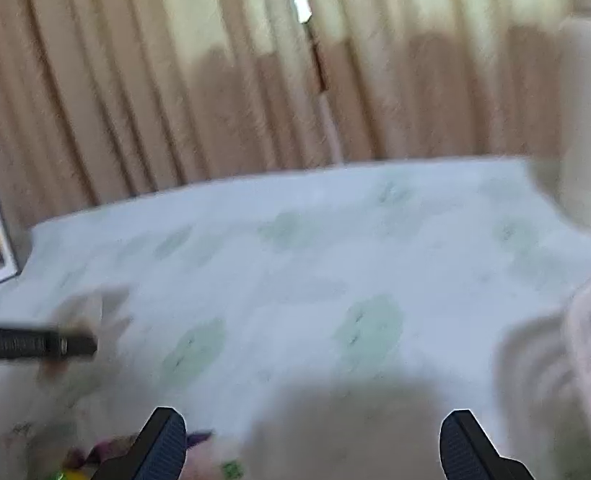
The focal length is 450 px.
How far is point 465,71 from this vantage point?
0.820 m

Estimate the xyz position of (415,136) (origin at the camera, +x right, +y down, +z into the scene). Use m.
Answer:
(0.239, -0.214, 0.863)

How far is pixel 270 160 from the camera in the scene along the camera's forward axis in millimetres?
952

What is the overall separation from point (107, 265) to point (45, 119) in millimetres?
810

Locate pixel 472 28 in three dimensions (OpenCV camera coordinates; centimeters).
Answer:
(32.6, -41.1, 72.8)

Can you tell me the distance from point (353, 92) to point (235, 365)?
764 mm

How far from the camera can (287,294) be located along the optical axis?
1.107 ft

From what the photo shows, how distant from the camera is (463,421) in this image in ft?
0.311

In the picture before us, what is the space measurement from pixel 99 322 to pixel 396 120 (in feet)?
2.137

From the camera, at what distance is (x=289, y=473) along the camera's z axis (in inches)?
7.55

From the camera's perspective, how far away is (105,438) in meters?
0.223

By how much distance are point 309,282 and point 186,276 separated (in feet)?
0.424

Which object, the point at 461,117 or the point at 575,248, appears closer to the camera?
the point at 575,248

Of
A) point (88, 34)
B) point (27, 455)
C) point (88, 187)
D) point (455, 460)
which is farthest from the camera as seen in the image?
point (88, 187)

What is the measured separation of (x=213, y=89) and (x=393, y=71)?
0.421 meters

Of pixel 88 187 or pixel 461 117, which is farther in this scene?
pixel 88 187

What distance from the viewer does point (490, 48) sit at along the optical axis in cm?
73.4

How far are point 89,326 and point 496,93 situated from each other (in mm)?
792

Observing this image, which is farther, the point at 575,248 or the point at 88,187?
the point at 88,187

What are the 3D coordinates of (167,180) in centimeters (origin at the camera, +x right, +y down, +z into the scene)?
(-30.6, -14.8, 103.5)

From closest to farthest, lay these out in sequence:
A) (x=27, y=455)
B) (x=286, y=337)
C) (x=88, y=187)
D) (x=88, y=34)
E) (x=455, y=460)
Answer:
(x=455, y=460) < (x=27, y=455) < (x=286, y=337) < (x=88, y=34) < (x=88, y=187)

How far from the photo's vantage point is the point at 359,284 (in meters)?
0.329

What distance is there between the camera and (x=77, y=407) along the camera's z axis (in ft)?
0.801
